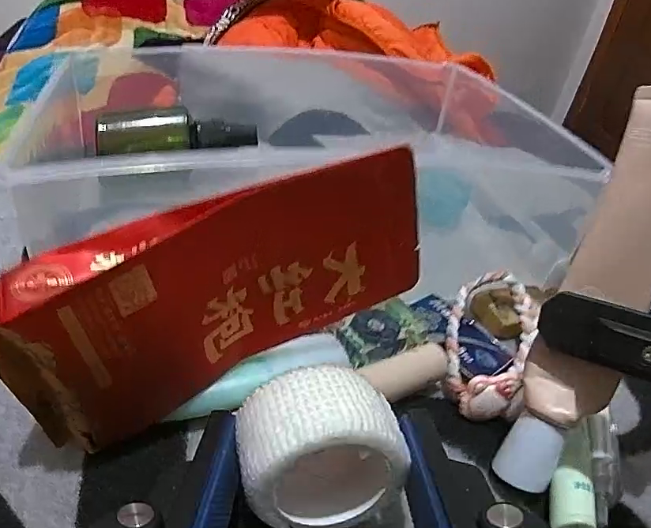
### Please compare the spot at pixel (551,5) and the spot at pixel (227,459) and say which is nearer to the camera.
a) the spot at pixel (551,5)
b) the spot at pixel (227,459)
b) the spot at pixel (227,459)

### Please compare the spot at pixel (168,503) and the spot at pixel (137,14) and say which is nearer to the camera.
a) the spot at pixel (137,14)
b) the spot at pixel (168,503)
b) the spot at pixel (168,503)

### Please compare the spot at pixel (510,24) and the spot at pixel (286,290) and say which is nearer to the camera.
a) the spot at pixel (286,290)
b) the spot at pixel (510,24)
a) the spot at pixel (286,290)

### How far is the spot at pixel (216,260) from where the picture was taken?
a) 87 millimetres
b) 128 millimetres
b) 128 millimetres

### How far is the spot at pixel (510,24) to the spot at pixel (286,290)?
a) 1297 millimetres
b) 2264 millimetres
b) 2264 millimetres

